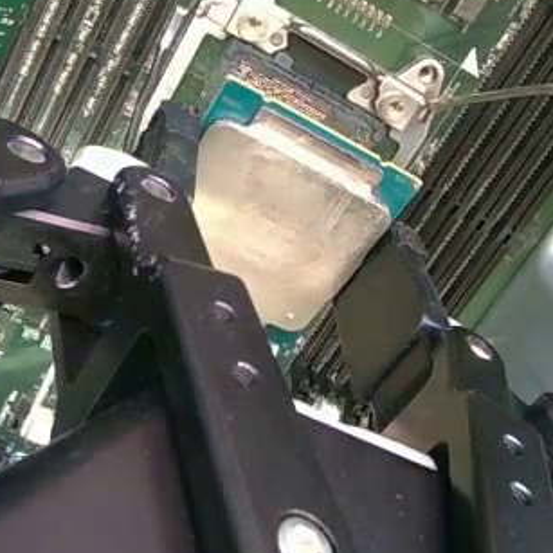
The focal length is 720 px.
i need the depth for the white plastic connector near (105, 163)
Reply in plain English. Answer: It's roughly 4.7 inches from the lens.
